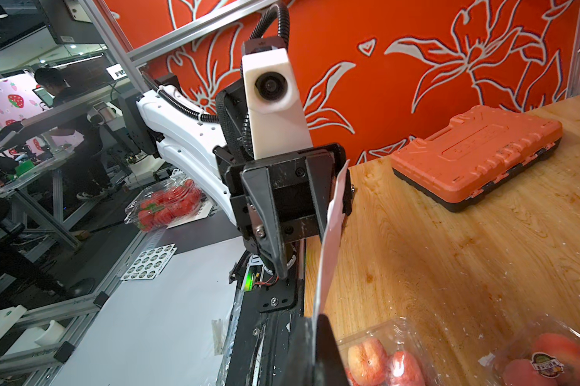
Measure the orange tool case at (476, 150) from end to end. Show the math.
True span ≈ 27.3 cm
Edges: (417, 188), (532, 115)
Apparent span = sqrt((532 - 417)^2 + (188 - 115)^2) = 136 px
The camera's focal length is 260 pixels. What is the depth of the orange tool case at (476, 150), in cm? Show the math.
Distance = focal length * true span / apparent span = 260 * 27.3 / 136 = 52.2 cm
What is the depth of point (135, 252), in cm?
75.4
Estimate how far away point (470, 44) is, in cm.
62.3
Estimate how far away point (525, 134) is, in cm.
49.1
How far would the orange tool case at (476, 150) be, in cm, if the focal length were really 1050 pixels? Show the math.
Distance = focal length * true span / apparent span = 1050 * 27.3 / 136 = 210.8 cm
